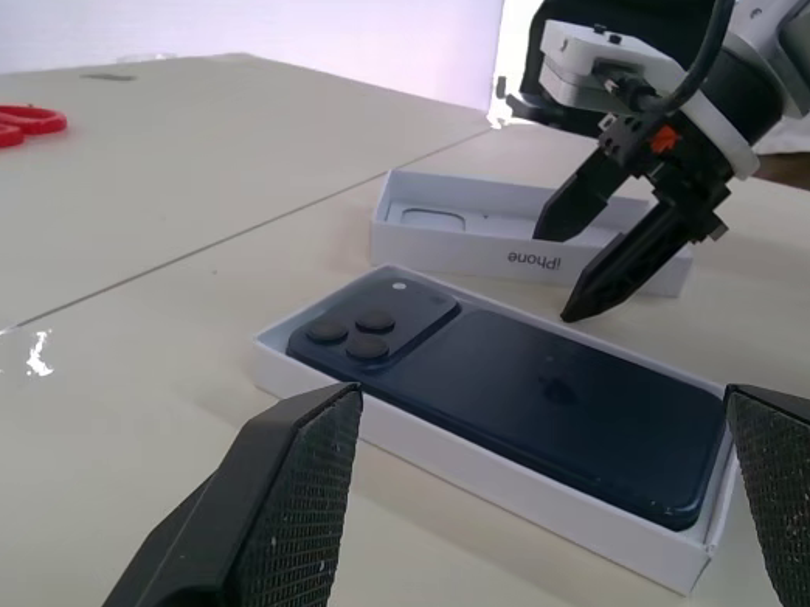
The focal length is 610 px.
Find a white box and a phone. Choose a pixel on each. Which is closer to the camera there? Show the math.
White box: at (672, 558), depth ≈ 17.8 cm
Phone: at (559, 390), depth ≈ 22.5 cm
Compare the depths: 17.8 < 22.5
Closer: white box
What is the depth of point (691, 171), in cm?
27.4
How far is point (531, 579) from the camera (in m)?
0.184
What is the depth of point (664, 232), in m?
0.287
